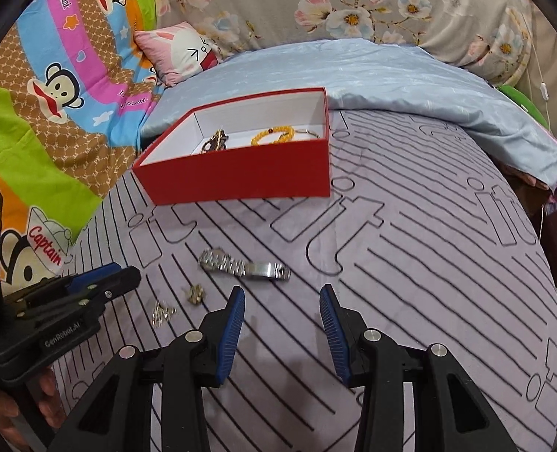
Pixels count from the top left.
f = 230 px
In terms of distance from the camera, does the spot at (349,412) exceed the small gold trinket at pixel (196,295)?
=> nope
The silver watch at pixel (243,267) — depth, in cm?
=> approximately 19.1 centimetres
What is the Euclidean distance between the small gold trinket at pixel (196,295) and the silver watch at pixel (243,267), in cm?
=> approximately 4.8 centimetres
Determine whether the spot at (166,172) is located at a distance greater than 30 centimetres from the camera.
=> nope
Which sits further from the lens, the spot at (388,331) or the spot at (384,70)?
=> the spot at (384,70)
